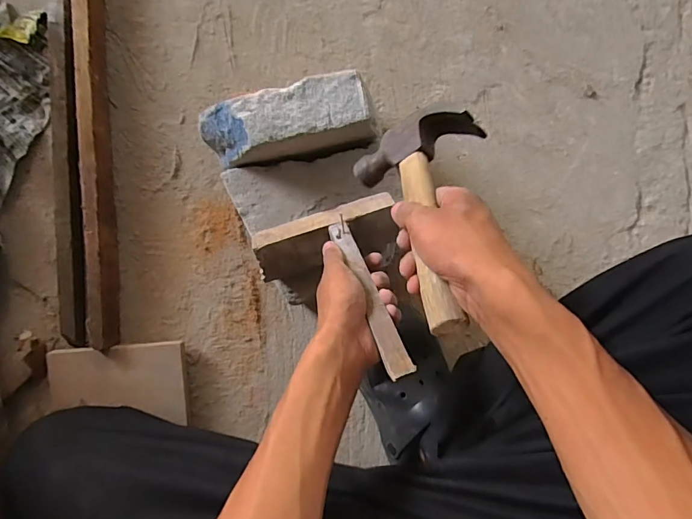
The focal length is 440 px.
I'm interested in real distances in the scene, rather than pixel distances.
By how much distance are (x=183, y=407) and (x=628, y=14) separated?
2.677 ft

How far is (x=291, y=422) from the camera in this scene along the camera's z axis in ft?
1.120

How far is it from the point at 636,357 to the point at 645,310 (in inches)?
1.28

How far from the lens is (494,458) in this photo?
0.366 meters

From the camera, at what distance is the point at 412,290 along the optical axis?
33.9 centimetres

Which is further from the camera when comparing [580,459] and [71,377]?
[71,377]

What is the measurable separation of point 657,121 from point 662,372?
518mm

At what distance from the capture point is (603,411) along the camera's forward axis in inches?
9.52

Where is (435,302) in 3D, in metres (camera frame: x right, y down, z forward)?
(0.064, 0.031, 0.317)

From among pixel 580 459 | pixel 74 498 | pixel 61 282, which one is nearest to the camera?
pixel 580 459

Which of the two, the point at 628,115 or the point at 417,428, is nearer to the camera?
the point at 417,428

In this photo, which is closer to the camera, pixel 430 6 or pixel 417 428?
pixel 417 428

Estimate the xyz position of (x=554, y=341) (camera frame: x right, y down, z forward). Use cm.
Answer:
(12.1, 4.7, 25.5)

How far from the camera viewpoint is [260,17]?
603mm

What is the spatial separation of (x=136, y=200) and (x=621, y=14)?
2.371ft

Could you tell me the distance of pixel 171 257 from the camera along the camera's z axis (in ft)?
2.011

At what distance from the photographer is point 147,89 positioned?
602mm

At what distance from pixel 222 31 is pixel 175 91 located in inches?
4.10

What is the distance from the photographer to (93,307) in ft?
1.888

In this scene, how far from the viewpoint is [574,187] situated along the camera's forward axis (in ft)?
2.024

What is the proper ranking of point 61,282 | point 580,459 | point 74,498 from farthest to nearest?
point 61,282, point 74,498, point 580,459

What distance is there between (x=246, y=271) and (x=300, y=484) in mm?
345

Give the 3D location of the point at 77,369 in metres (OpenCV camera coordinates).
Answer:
(-0.354, 0.145, 0.582)
